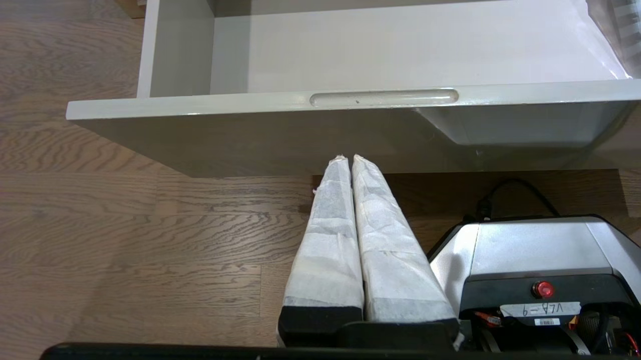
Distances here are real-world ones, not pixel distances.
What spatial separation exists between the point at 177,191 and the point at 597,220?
966 millimetres

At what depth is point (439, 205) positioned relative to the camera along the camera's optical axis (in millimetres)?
830

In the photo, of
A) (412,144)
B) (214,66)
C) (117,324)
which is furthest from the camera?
(117,324)

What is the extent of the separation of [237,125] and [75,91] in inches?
40.06

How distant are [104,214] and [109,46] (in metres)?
0.55

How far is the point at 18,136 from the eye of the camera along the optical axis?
991 millimetres

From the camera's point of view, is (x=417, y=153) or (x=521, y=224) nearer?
(x=417, y=153)

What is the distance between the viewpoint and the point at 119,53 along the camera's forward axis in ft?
3.37

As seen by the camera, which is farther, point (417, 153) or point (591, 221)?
point (591, 221)

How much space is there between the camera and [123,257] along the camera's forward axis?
888 mm

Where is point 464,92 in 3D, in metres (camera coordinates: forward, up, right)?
(0.272, 0.078, 0.119)

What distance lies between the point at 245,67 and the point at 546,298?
0.65 m

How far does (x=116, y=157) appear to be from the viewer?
951 mm

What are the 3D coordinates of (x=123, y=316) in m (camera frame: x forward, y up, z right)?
(0.856, -0.350, -0.527)

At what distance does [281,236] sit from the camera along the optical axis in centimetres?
87.1

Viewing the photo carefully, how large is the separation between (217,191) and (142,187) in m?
0.22

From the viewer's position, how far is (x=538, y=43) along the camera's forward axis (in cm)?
50.6

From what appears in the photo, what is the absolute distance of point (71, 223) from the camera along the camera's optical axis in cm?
91.9

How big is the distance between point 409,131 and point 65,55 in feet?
4.01

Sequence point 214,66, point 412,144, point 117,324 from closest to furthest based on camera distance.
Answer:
point 412,144 → point 214,66 → point 117,324

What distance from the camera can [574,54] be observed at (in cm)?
49.7

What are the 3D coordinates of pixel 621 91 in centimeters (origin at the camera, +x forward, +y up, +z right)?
(26.4, 7.7, 24.5)

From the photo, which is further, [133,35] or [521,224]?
[133,35]
